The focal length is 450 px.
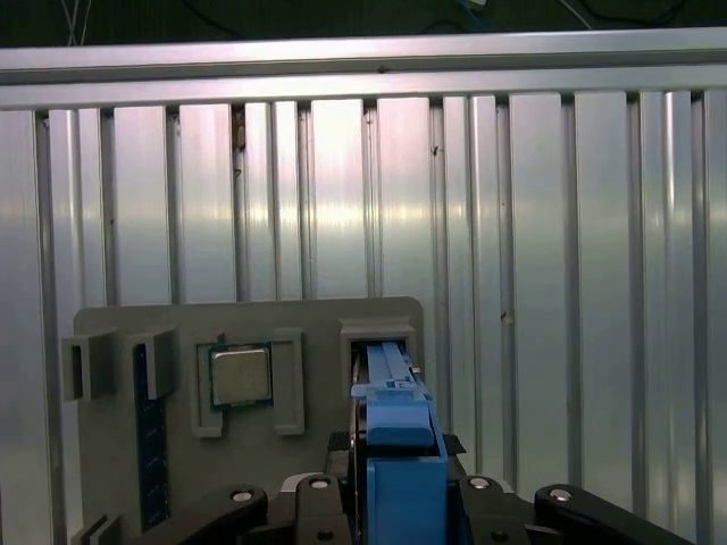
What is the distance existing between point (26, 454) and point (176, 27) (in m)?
1.12

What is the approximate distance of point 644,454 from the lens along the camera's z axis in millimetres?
274

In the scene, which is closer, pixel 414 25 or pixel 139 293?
pixel 139 293

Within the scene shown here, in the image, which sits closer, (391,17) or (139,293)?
(139,293)

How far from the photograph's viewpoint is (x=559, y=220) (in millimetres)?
273

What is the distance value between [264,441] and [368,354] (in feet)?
0.34

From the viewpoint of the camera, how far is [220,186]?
10.69 inches

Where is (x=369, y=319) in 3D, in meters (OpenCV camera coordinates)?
(0.005, 0.023, 0.260)

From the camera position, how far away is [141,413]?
244 millimetres

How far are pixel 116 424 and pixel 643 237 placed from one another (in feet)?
1.11

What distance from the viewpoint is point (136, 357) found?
0.798ft

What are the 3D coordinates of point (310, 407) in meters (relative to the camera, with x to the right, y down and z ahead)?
(-0.030, 0.075, 0.265)

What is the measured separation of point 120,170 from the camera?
271mm

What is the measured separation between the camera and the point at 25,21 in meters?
1.10

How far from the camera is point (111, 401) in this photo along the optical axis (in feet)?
0.88

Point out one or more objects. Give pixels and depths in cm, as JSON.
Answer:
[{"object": "processor chip", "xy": [240, 376], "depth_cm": 25.6}, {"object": "memory stick", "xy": [141, 454], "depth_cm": 24.3}]

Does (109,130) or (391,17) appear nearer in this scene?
(109,130)

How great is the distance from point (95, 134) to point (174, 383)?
15.8 cm
